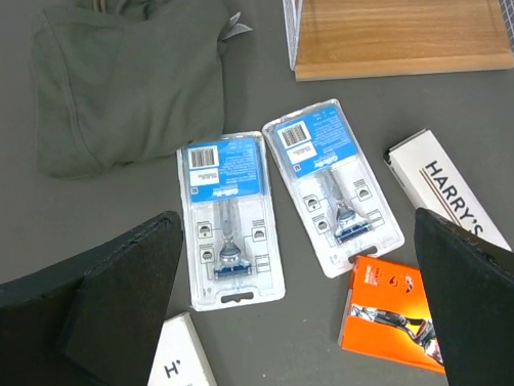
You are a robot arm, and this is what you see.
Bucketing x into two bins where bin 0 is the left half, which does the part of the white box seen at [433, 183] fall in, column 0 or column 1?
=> Column 1.
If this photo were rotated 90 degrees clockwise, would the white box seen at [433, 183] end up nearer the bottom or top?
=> Bottom.
